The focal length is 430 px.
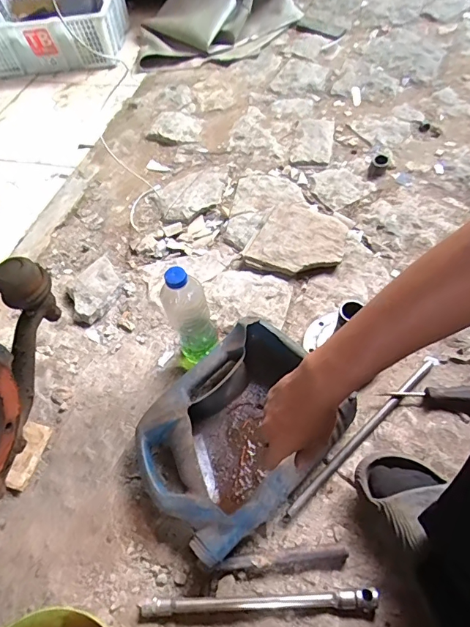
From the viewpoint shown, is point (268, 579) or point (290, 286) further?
point (290, 286)

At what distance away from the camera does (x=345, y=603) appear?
1.828 feet

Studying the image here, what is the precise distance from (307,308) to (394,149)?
495 millimetres

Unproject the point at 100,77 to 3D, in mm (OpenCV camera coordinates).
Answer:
(-408, -717, 1320)

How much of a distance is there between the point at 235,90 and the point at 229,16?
252mm

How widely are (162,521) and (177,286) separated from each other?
35.5 cm

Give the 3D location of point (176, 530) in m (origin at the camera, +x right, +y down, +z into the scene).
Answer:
(-0.087, 0.324, 0.649)

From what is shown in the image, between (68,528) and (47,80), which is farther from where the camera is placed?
(47,80)

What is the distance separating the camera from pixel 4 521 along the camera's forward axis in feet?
2.162

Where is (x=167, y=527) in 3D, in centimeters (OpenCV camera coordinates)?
(-10.1, 32.0, 65.1)

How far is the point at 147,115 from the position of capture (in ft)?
3.863

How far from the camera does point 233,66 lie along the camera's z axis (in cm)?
128.2

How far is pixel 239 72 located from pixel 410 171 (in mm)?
611

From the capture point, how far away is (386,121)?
1.077 m

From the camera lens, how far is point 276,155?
1078 mm

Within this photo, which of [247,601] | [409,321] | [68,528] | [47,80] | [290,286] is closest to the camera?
[409,321]

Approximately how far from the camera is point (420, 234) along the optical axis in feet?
2.815

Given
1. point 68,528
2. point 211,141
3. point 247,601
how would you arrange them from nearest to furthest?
point 247,601
point 68,528
point 211,141

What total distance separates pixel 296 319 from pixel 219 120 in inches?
26.23

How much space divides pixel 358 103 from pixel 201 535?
1106 mm

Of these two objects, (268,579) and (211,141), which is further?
(211,141)

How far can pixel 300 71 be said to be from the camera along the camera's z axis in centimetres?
124.7

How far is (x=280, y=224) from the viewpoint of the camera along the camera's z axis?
0.916 meters
